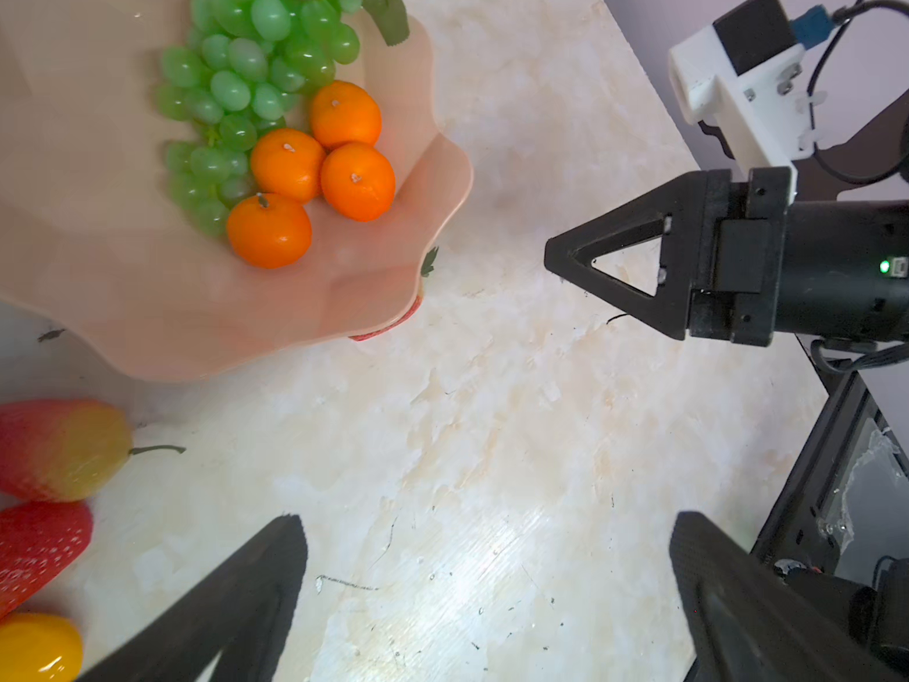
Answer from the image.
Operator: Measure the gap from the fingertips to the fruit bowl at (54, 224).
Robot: 23.0 centimetres
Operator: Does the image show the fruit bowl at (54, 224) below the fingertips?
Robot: no
